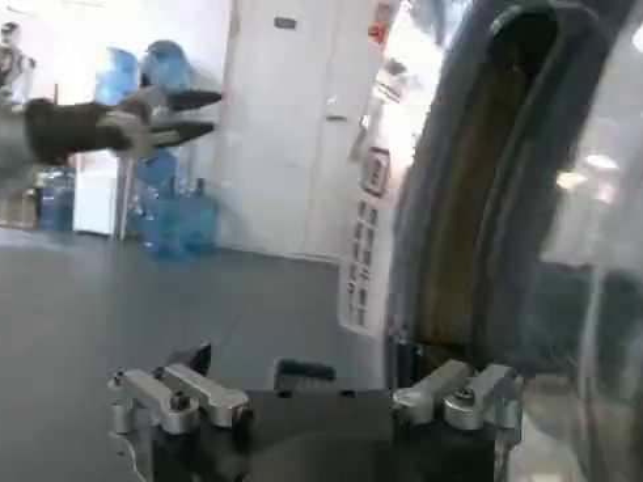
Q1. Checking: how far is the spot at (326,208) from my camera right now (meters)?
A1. 3.08

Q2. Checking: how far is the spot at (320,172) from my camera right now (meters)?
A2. 3.04

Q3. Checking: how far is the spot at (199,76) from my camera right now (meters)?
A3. 2.82

